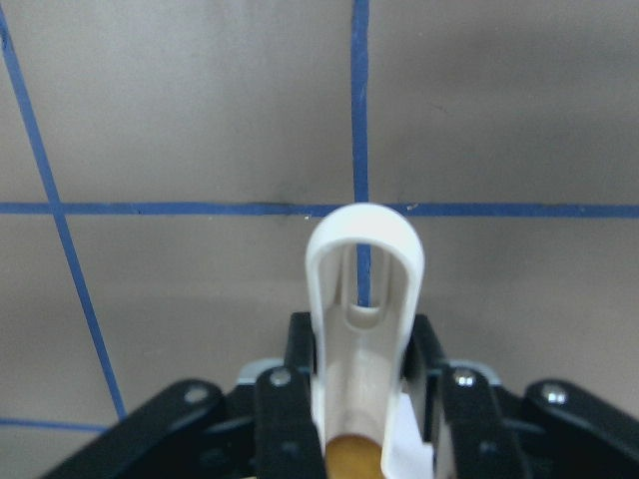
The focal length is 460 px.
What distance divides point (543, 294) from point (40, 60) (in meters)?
0.378

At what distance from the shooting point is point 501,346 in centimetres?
34.7

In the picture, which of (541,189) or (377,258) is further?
(377,258)

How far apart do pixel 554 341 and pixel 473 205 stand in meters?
0.126

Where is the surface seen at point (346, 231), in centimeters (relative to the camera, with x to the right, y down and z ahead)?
(0.6, -0.2, 12.3)

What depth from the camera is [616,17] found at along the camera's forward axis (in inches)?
10.08

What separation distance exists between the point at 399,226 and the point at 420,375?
0.133 ft

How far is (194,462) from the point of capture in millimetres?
98

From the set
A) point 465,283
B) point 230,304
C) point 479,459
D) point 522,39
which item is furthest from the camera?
point 230,304

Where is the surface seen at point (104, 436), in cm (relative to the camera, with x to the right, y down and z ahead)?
(-4.1, 3.7, 8.7)

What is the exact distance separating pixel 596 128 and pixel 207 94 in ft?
0.800

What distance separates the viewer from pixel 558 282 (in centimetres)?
32.2

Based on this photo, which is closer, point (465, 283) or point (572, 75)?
point (572, 75)

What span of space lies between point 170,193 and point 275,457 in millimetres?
278

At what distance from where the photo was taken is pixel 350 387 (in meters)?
0.167

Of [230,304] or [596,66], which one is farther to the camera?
[230,304]

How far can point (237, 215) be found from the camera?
330mm

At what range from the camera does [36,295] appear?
0.380 metres

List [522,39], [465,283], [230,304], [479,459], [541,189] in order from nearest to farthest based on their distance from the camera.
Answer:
1. [479,459]
2. [522,39]
3. [541,189]
4. [465,283]
5. [230,304]

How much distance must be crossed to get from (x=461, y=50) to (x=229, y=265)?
21.5cm

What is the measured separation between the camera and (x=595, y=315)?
0.329 m

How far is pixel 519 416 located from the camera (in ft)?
0.344

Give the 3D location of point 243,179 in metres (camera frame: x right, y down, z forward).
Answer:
(-0.056, -0.041, 0.319)
